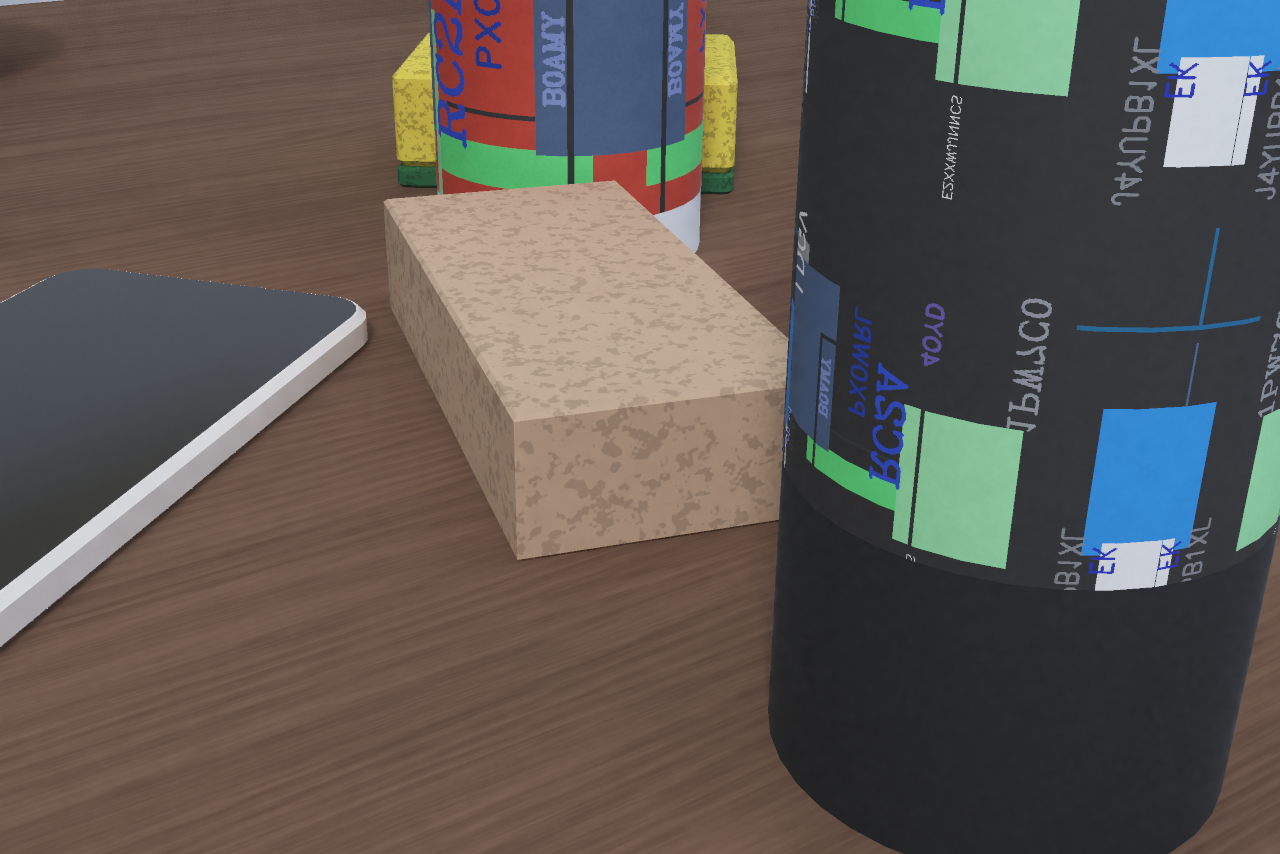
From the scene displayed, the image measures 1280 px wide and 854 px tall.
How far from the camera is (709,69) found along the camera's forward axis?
42.4 centimetres

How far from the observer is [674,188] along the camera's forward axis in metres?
0.365

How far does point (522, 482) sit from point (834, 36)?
102 millimetres

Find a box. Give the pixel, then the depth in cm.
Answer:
[589,365], 25.2 cm

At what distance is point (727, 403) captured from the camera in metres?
0.244

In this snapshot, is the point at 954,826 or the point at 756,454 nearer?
the point at 954,826

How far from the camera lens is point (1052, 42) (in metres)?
0.140

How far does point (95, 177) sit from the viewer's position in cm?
43.8

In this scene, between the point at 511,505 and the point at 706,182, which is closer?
the point at 511,505

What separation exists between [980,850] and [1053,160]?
8.3 cm

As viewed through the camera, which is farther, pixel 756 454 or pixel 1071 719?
pixel 756 454

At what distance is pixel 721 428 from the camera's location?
246 mm

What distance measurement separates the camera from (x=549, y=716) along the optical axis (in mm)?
208

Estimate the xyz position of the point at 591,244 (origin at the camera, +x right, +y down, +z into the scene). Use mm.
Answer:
(-10, -37, 308)

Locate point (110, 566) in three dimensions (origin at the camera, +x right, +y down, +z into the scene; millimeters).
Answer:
(-84, 22, 242)

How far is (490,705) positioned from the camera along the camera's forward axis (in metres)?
0.210

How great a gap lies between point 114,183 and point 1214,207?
356mm

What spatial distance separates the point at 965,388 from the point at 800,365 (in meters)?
0.026
